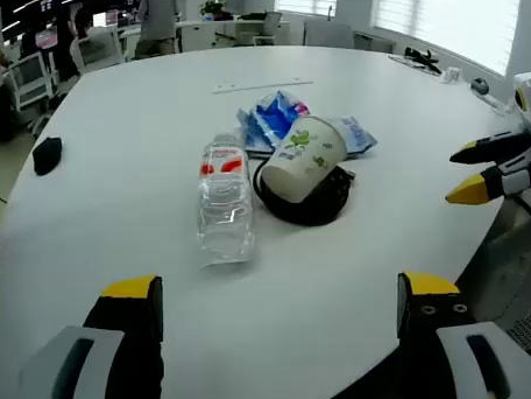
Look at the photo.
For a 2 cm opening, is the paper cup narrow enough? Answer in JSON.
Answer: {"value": false}
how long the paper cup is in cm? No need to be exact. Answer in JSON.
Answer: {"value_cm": 10}
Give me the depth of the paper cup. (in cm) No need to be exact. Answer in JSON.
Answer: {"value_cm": 25}
